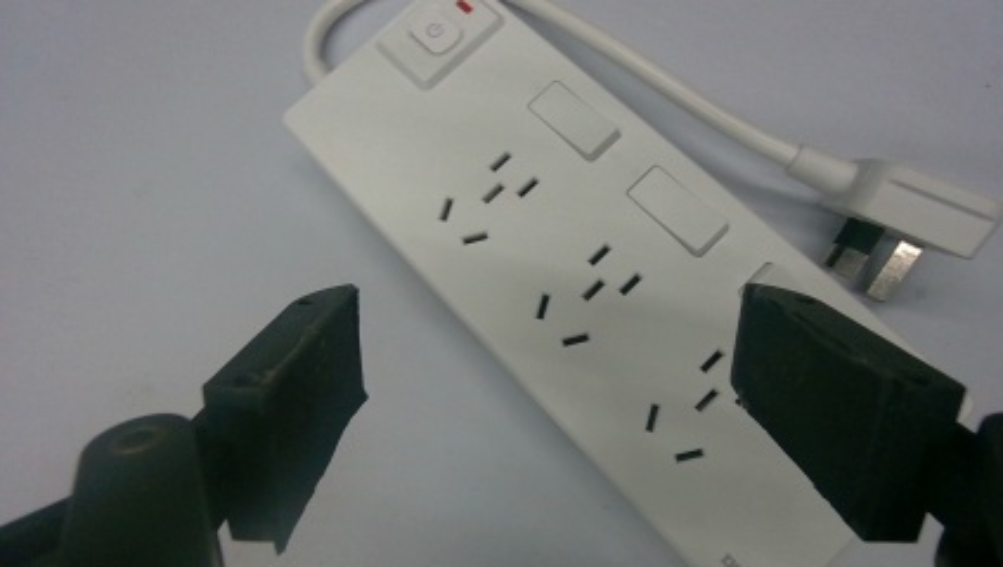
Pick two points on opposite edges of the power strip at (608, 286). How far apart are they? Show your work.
True span: about 8.3 cm
Edges: (518, 377), (712, 183)
Apparent span = sqrt((712 - 518)^2 + (377 - 183)^2) = 274 px
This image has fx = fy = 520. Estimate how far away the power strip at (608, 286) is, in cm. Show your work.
Distance from the camera = focal length * true span / apparent span = 520 * 8.3 / 274 = 15.8 cm
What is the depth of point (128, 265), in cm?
20.1
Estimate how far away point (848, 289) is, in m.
0.167
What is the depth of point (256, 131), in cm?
20.8
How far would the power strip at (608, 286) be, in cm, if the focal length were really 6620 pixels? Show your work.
Distance from the camera = focal length * true span / apparent span = 6620 * 8.3 / 274 = 200.5 cm
